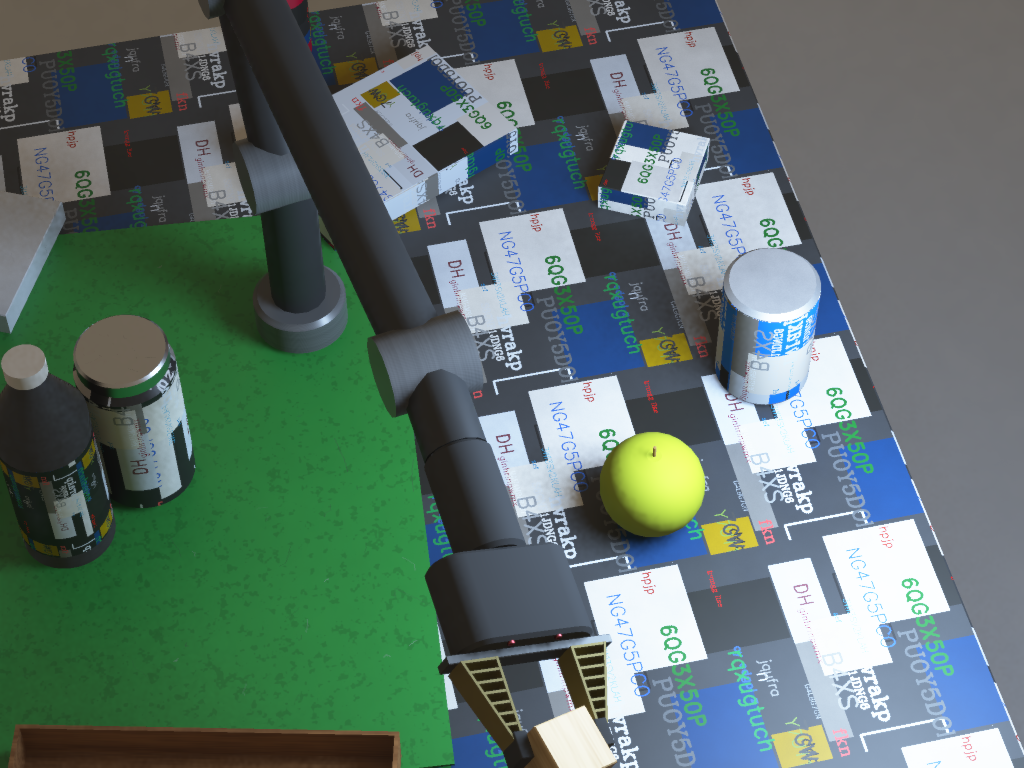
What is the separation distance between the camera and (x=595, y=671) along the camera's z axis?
145.3cm

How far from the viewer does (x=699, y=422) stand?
1808mm

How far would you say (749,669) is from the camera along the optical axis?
1669 mm

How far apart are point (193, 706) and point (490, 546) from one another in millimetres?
318

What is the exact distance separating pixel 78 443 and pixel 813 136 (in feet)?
5.516

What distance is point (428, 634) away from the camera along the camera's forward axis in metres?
1.687

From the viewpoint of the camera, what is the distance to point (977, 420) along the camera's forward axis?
2808 millimetres

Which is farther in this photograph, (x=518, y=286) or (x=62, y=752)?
(x=518, y=286)

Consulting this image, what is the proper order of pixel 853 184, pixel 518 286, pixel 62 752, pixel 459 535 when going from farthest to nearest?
pixel 853 184
pixel 518 286
pixel 62 752
pixel 459 535

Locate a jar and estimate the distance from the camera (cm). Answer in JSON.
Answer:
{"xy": [135, 409], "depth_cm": 165.7}

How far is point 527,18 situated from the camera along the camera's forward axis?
209.4cm

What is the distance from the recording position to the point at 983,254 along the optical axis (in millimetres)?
2974

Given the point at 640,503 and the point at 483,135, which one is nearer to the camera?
the point at 640,503

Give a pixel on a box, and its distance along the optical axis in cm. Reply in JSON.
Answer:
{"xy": [653, 173], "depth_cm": 193.7}

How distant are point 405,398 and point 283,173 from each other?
0.893 ft

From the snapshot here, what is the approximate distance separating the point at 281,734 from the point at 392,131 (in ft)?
1.932

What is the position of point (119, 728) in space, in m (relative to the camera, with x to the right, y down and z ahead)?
(-0.272, 0.238, 1.601)

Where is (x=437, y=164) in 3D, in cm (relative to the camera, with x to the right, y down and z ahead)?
(-6.3, -18.4, 194.2)

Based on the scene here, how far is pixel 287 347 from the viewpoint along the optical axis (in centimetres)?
184.2
